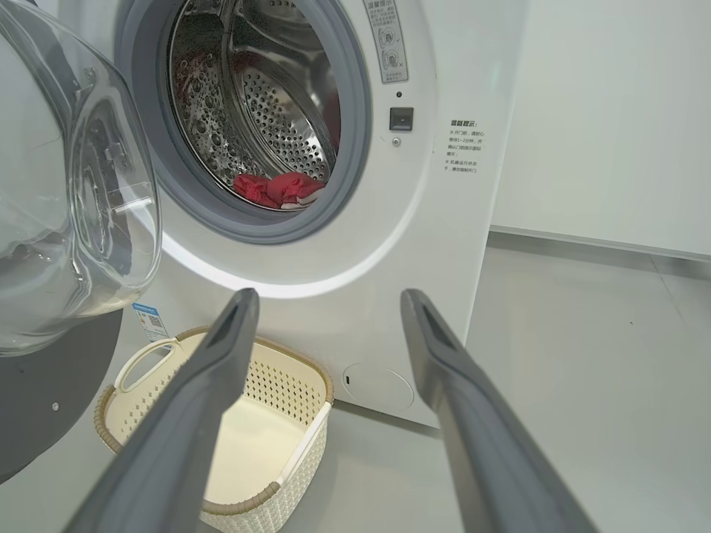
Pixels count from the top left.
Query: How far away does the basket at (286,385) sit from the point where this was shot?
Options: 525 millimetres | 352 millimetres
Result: 525 millimetres
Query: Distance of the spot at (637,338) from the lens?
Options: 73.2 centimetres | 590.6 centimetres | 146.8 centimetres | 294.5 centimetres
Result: 73.2 centimetres
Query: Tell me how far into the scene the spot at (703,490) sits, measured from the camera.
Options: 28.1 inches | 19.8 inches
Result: 19.8 inches
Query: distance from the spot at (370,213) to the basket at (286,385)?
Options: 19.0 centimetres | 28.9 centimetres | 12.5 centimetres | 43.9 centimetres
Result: 28.9 centimetres
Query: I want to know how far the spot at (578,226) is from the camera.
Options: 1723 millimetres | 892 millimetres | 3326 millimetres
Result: 892 millimetres
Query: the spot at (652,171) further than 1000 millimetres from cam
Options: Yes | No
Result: No
